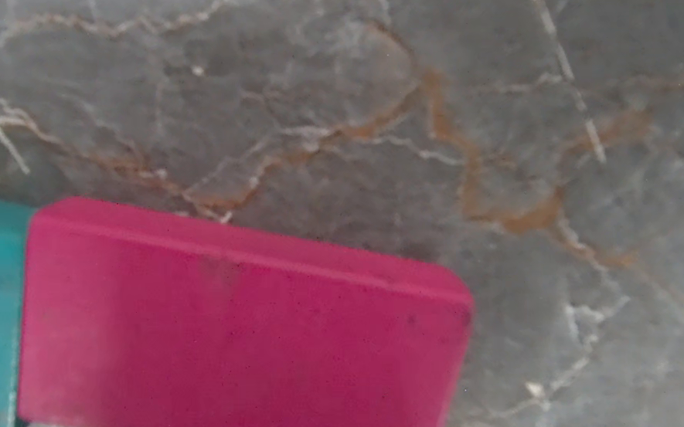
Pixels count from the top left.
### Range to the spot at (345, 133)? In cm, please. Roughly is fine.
8 cm

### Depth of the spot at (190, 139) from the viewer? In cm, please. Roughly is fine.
8 cm

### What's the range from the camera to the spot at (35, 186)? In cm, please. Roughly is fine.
8 cm

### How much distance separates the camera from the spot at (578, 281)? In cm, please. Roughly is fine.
9 cm

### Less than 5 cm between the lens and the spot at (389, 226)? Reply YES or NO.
NO

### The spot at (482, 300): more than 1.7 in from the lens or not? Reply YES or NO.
YES

